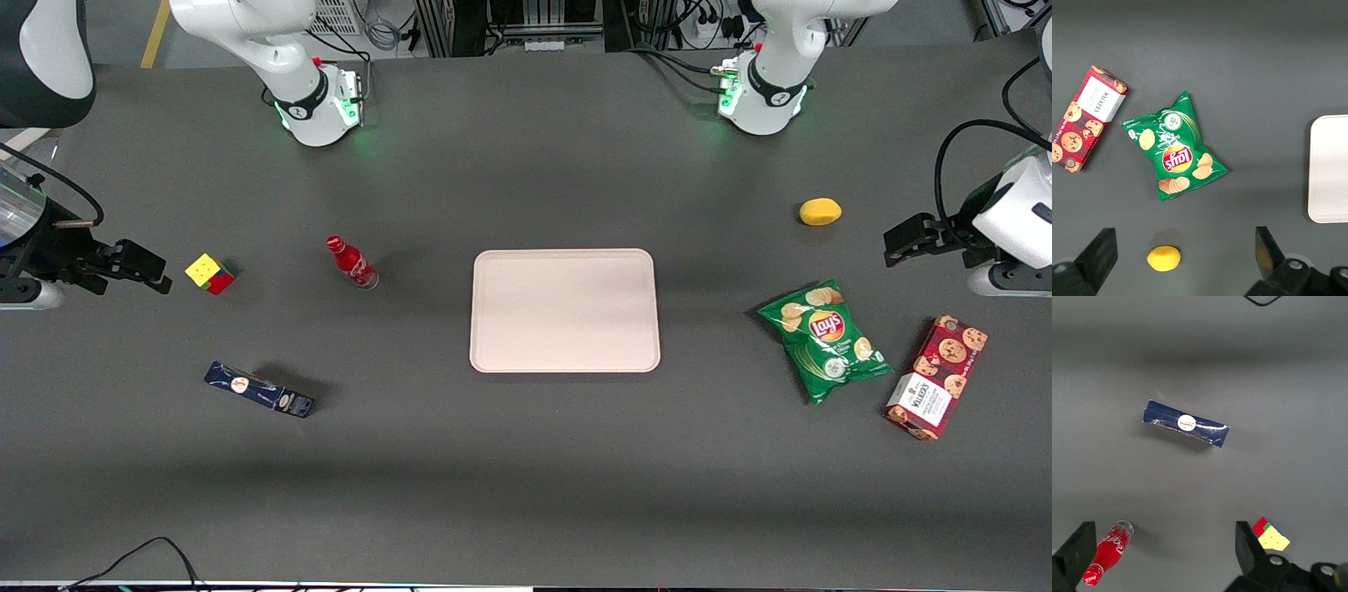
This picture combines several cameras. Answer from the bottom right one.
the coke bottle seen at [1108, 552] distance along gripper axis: 272 mm.
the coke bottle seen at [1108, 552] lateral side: Left.
